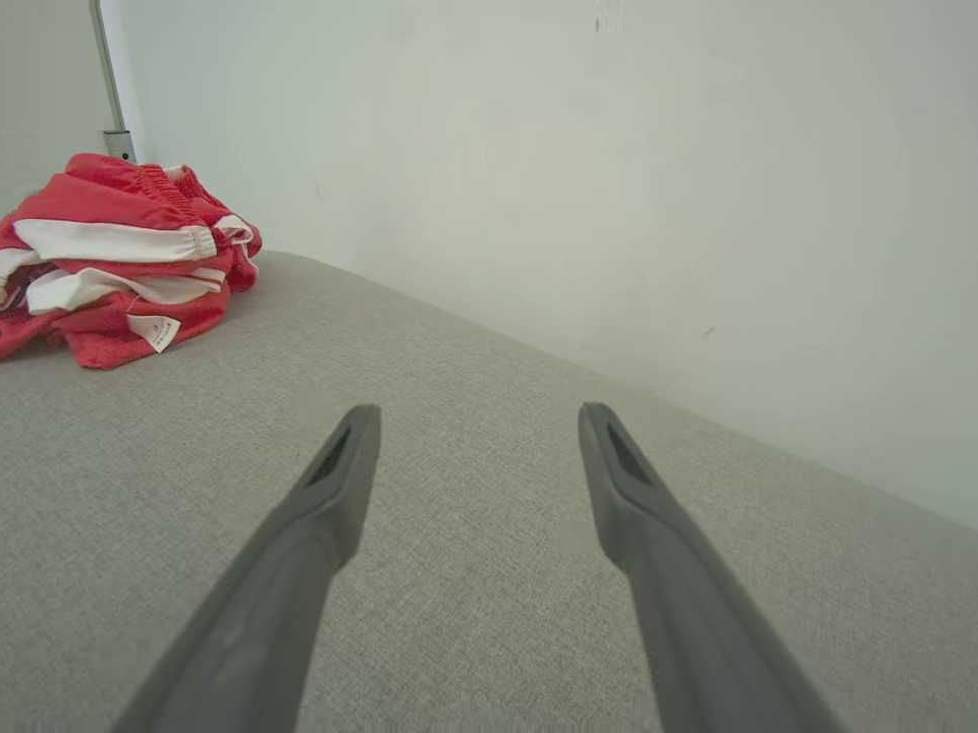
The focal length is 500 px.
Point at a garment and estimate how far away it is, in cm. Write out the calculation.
Location: (88, 265)
Edge pixels: (20, 204), (144, 357)
Span in the image = sqrt((144 - 20)**2 + (357 - 204)**2) = 197 px
Real span ~ 12.9 cm
Depth = focal length * real span / span in the image = 500 * 12.9 / 197 = 32.7 cm
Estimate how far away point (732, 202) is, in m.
0.433
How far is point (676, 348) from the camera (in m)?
0.510
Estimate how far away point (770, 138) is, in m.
0.400
